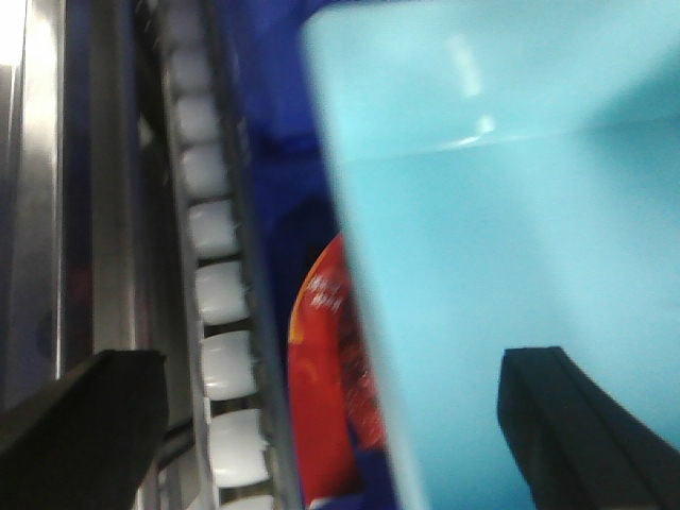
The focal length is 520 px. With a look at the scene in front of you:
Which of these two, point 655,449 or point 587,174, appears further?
point 587,174

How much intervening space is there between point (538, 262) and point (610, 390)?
0.068 metres

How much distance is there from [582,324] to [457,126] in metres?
0.119

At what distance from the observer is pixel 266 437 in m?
0.249

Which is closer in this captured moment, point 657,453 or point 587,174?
point 657,453

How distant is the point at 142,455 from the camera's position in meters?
0.108

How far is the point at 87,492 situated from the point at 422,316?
19.7 cm

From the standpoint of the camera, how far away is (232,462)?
24.2 centimetres

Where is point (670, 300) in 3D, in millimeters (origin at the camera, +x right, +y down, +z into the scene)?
(173, 34, 266)

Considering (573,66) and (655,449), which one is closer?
(655,449)

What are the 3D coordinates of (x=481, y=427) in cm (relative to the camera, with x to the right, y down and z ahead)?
(7.2, 9.2, 24.7)

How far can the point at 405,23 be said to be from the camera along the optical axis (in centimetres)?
20.6

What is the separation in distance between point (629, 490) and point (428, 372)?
0.188 m

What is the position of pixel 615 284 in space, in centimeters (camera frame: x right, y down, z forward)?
(14.8, 2.7, 27.1)

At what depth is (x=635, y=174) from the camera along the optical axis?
0.965 ft

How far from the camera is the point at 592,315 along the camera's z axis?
26.5cm

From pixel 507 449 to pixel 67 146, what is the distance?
0.915 ft

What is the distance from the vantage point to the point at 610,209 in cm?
28.6

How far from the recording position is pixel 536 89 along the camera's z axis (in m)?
0.265

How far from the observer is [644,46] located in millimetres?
244

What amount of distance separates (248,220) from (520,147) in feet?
0.524
